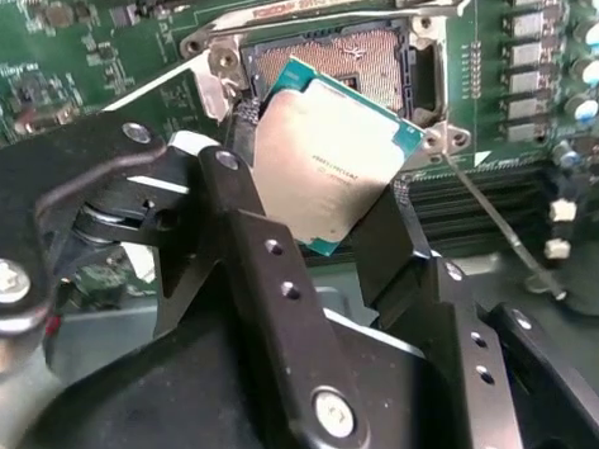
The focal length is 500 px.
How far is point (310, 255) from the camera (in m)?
0.234
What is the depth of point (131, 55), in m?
0.186
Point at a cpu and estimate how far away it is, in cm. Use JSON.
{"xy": [332, 161], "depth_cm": 14.5}
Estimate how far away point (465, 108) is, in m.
0.192
